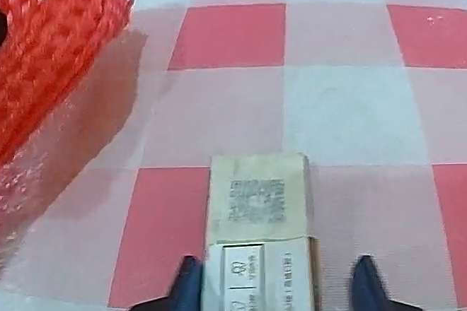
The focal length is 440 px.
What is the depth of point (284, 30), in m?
0.218
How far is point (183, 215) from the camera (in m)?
0.151
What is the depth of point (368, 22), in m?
0.220
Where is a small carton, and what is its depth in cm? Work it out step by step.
Position in the image: (261, 265)
Edge pixels: (206, 260), (316, 260)
Size in the image = 316 - 206 = 110 px
Actual size ≈ 3.1 cm
Depth = focal length * actual size / size in the image = 440 * 3.1 / 110 = 12.4 cm
